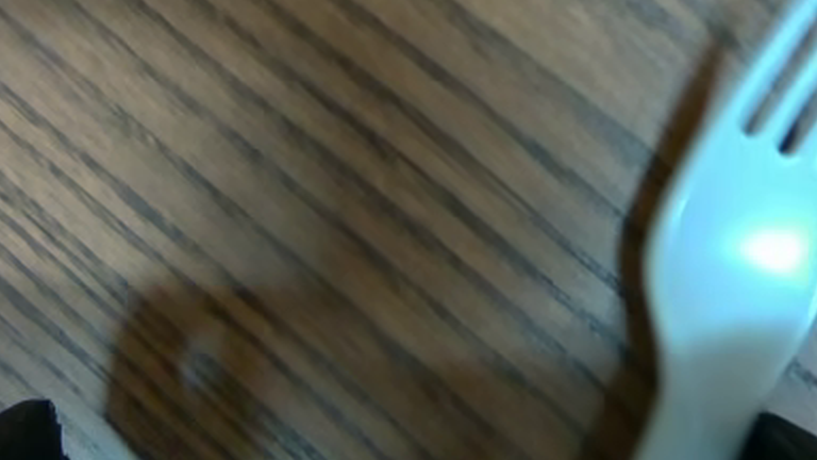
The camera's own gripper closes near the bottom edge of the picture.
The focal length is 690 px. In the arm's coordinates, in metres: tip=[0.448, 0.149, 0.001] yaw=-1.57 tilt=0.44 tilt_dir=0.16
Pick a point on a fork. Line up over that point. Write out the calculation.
Fork: pixel (767, 194)
Spot straight below the gripper: (400, 420)
Error right in the image ≈ 0.051 m
Error up in the image ≈ 0.034 m
Image right, in the arm's axes = (cos(yaw), sin(yaw)) = (cos(-1.57), sin(-1.57)) = (0.001, -1.000)
Image up, in the arm's axes = (-sin(yaw), cos(yaw)) = (1.000, 0.001)
Move = error right * image right + error up * image up = 0.051 * (0.001, -1.000) + 0.034 * (1.000, 0.001) = (0.034, -0.051) m
New position = tip + move = (0.448, 0.149) + (0.034, -0.051) = (0.482, 0.098) m
Length of the move = sqrt(0.034^2 + (-0.051)^2) = 0.061 m
Lined up already (within 0.02 m)? 0.061 >= 0.02, so no
